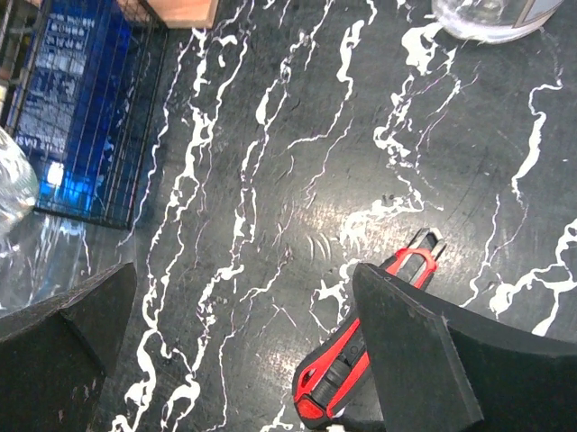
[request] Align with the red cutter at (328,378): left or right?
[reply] Right.
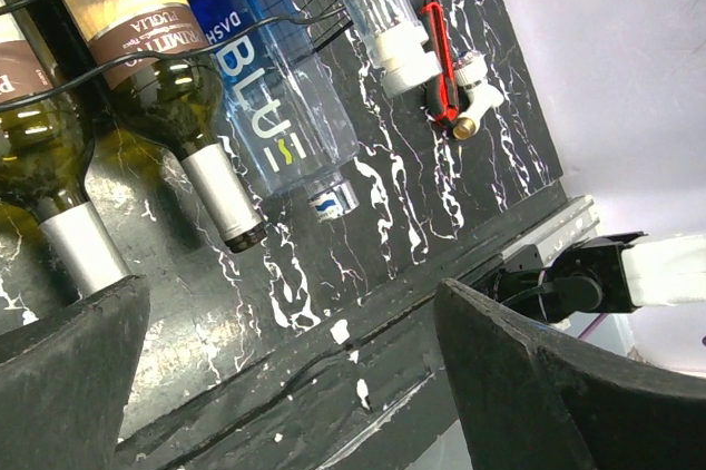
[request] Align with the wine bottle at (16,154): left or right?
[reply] Left.
